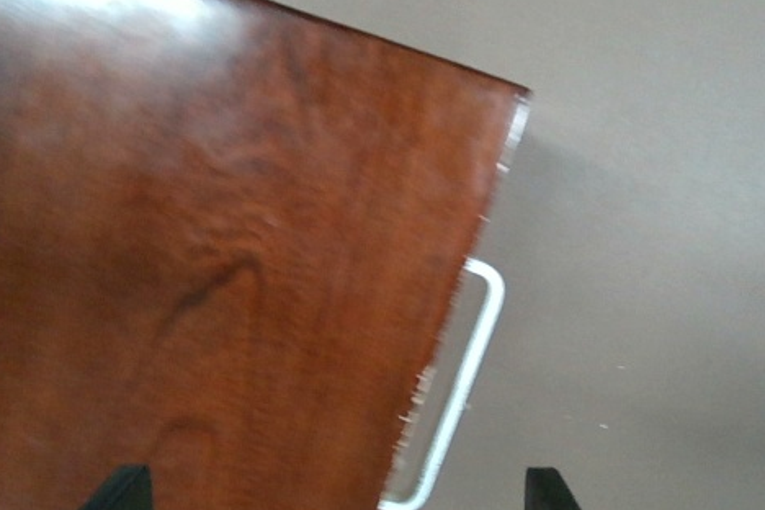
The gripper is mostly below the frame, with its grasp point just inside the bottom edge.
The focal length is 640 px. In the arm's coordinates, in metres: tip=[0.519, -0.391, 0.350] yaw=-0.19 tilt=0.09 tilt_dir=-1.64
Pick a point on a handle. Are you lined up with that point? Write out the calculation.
Handle: pixel (494, 281)
Where the gripper would land: (353, 334)
Error right in the picture ≈ 0.110 m
Error up in the picture ≈ -0.023 m, ignoring height (the point only appears above the landing spot because of the viewpoint)
Picture right, in the arm's axes = (cos(yaw), sin(yaw)) = (cos(-0.19), sin(-0.19)) = (0.982, -0.189)
Picture up, in the arm's axes = (-sin(yaw), cos(yaw)) = (0.189, 0.982)
Move = error right × picture right + error up × picture up = 0.110 × (0.982, -0.189) + (-0.023) × (0.189, 0.982) = (0.104, -0.043) m
New position = tip + move = (0.519, -0.391) + (0.104, -0.043) = (0.623, -0.434) m
Length of the move = √(0.104² + (-0.043)²) = 0.113 m
Lined up (within 0.02 m)? 0.113 ≥ 0.02, so no
